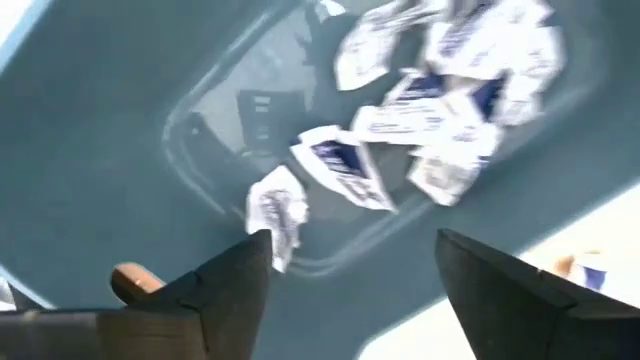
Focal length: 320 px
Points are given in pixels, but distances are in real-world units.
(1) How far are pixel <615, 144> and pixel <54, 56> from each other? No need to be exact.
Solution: Roughly 18 cm.
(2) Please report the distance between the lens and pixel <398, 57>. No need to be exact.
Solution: Roughly 13 cm.
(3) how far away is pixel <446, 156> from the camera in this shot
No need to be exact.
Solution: Roughly 14 cm.
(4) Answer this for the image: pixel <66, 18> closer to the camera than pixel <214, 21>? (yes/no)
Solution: Yes.
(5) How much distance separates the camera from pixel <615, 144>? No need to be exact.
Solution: Roughly 12 cm.
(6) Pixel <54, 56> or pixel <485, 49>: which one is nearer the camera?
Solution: Pixel <54, 56>.
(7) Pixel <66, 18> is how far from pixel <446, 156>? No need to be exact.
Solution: Roughly 13 cm.
